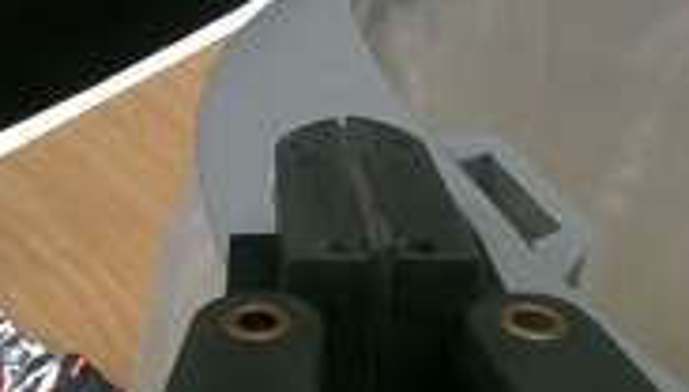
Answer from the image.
Input: Now determine: point (370, 277) or the translucent liner at pixel (687, 160), which is farther from the camera? Reply in plain English.
Output: Looking at point (370, 277) and the translucent liner at pixel (687, 160), the one further back is the translucent liner at pixel (687, 160).
Input: depth of point (160, 5)
Reply in plain English.
Output: The camera is separated from point (160, 5) by 144.7 cm.
Input: Point (35, 295): how much farther than point (370, 194)? Reply in plain English.
Output: Along the optical axis, point (35, 295) is offset behind point (370, 194) by 37.0 cm.
Input: Estimate how far from the lens point (257, 160) is. Reply in plain English.
Output: Relative to the camera, point (257, 160) sits at a depth of 12.2 cm.
